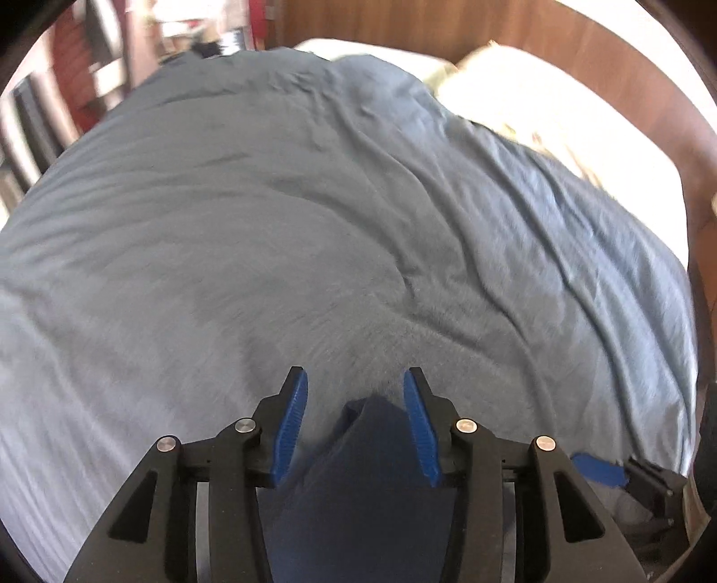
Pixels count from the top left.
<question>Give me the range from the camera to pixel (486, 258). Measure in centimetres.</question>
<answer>roughly 26.5 cm</answer>
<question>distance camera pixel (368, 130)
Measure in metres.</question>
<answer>roughly 0.350 m</answer>
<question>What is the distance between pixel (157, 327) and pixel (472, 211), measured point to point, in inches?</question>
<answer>roughly 14.2 in</answer>
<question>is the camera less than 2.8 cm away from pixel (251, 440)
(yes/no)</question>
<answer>no</answer>
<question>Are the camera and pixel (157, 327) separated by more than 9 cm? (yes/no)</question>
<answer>yes</answer>
